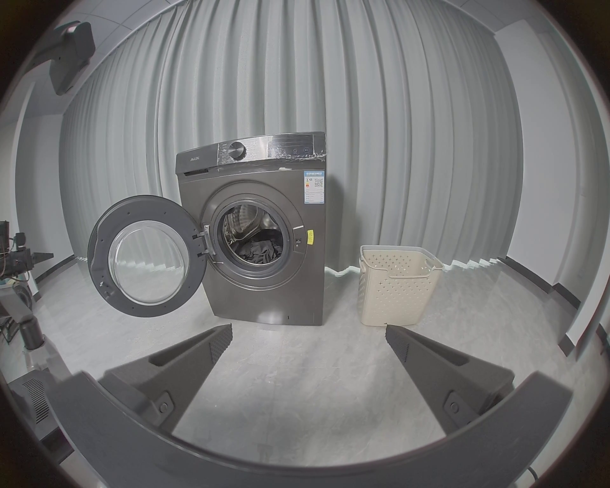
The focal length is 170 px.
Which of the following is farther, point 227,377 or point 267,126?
point 267,126

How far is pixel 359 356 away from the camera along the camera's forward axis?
0.61 meters

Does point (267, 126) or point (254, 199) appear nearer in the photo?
point (254, 199)

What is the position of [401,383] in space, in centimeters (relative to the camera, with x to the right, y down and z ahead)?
(37.3, 54.6, 46.1)

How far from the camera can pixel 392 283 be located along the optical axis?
2.140 feet

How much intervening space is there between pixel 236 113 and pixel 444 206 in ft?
5.46

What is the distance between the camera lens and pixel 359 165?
1.02 m

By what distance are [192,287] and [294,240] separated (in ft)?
1.55

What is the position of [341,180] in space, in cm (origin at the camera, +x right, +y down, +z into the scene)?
(23.4, -41.5, 103.3)

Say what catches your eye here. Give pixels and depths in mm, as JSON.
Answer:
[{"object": "basket", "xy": [397, 283], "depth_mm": 648}]

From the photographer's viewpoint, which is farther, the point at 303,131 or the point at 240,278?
the point at 303,131

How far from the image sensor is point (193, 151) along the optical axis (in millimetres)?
507

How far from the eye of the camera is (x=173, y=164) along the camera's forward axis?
1.00 metres

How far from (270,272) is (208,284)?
34.2 centimetres

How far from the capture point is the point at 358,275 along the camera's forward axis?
4.038ft

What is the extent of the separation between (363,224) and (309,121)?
2.565 feet

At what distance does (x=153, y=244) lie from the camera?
4.026 ft

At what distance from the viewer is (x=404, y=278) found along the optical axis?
63.5cm
